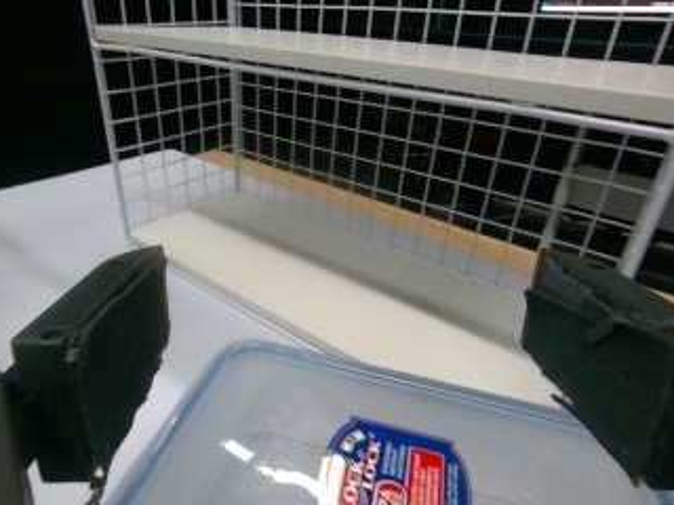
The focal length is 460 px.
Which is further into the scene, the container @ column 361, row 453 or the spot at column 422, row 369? the spot at column 422, row 369
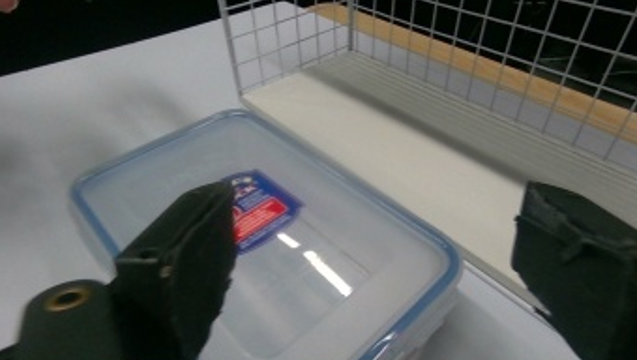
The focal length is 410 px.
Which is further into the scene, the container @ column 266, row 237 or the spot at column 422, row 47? the spot at column 422, row 47
